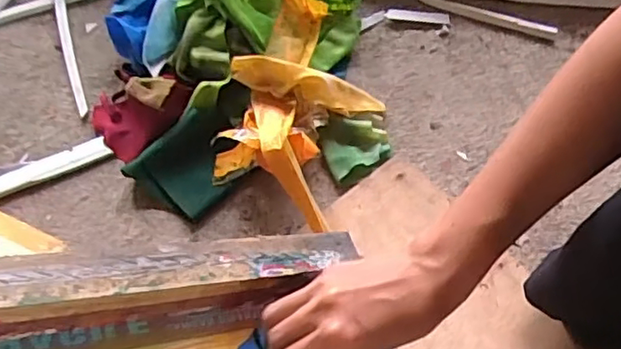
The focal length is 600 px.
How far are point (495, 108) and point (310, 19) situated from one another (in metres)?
0.192

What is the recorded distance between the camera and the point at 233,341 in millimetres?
406

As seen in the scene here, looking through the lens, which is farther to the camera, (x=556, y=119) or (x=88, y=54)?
(x=88, y=54)

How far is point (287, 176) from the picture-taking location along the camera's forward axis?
1.621 ft

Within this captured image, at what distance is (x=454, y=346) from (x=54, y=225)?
346 mm

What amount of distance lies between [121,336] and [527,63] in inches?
17.02

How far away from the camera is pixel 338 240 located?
450 millimetres

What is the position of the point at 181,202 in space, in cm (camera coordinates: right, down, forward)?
(-11.0, 2.5, 53.0)

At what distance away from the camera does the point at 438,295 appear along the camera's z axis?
35.1 centimetres

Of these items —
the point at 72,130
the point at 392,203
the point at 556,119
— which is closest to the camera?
the point at 556,119

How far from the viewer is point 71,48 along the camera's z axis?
2.072 ft

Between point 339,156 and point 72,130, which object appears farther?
point 72,130

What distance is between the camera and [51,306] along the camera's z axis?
33.7cm

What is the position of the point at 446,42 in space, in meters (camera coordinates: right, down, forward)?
(0.135, -0.130, 0.594)

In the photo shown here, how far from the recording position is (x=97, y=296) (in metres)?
0.346

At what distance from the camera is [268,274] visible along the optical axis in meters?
0.404

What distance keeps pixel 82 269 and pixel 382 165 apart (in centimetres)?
26.6

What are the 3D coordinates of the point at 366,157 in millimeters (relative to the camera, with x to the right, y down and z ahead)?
(50, -14, 528)

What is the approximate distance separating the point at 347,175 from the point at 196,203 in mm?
132

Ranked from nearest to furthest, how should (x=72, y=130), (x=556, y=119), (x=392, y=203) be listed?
(x=556, y=119), (x=392, y=203), (x=72, y=130)

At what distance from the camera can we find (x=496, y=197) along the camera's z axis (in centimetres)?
34.8

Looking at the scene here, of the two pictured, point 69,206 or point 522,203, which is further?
point 69,206

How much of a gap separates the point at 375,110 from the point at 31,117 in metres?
0.319
